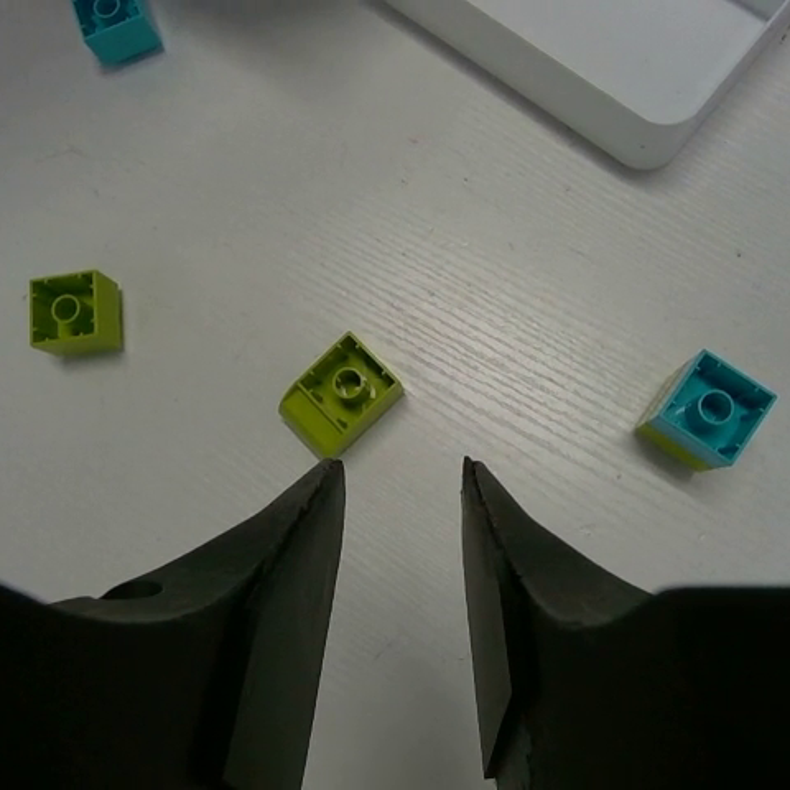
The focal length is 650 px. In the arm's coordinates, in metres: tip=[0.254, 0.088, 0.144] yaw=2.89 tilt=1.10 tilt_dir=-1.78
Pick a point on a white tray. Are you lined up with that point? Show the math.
White tray: pixel (631, 73)
Spot straight below the gripper: (435, 507)
Gap right in the image ≈ 0.091 m
Gap up in the image ≈ 0.203 m
Image right, in the arm's axes = (cos(yaw), sin(yaw)) = (cos(2.89), sin(2.89)) = (-0.969, 0.249)
Image up, in the arm's axes = (-sin(yaw), cos(yaw)) = (-0.249, -0.969)
Move = gap right · image right + gap up · image up = 0.091 · (-0.969, 0.249) + 0.203 · (-0.249, -0.969) = (-0.139, -0.174) m
New position = tip + move = (0.254, 0.088) + (-0.139, -0.174) = (0.115, -0.086) m
Distance to move = √((-0.139)² + (-0.174)²) = 0.223 m
Lined up (within 0.02 m)? 0.223 ≥ 0.02, so no
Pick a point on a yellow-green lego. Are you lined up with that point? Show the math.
Yellow-green lego: pixel (346, 394)
Spot straight below the gripper: (435, 507)
Gap right in the image ≈ -0.039 m
Gap up in the image ≈ 0.048 m
Image right, in the arm's axes = (cos(yaw), sin(yaw)) = (cos(2.89), sin(2.89)) = (-0.969, 0.249)
Image up, in the arm's axes = (-sin(yaw), cos(yaw)) = (-0.249, -0.969)
Move = gap right · image right + gap up · image up = -0.039 · (-0.969, 0.249) + 0.048 · (-0.249, -0.969) = (0.026, -0.056) m
New position = tip + move = (0.254, 0.088) + (0.026, -0.056) = (0.280, 0.032) m
Distance to move = √(0.026² + (-0.056)²) = 0.062 m
Lined up (within 0.02 m)? 0.062 ≥ 0.02, so no
